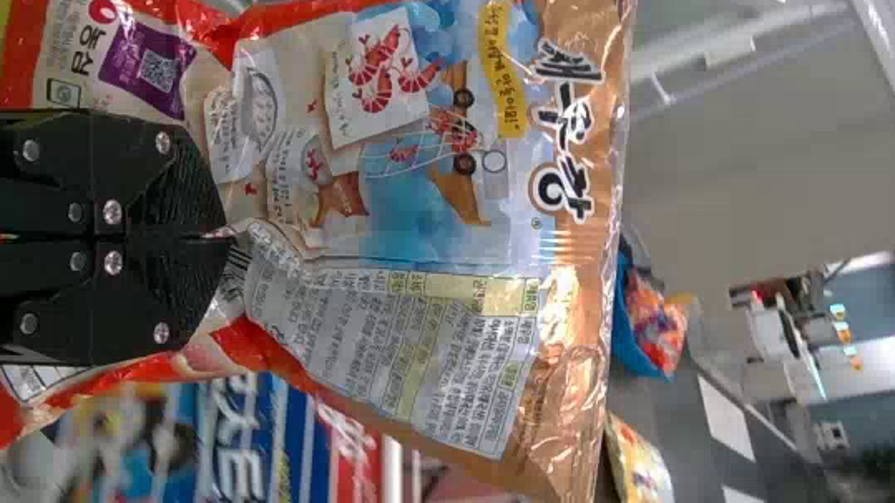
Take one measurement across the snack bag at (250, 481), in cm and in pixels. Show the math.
Real size ≈ 19.1 cm
Endpoints: (62, 489), (377, 477)
Size in the image = √((377 - 62)² + (489 - 477)²) = 315 px
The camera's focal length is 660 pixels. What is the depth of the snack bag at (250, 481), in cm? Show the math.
Depth = focal length · real size / size in the image = 660 · 19.1 / 315 = 40.0 cm
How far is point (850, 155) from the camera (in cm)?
150.6
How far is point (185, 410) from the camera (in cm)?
39.7
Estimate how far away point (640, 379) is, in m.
1.583
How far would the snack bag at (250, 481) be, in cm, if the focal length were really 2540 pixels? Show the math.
Depth = focal length · real size / size in the image = 2540 · 19.1 / 315 = 154.0 cm
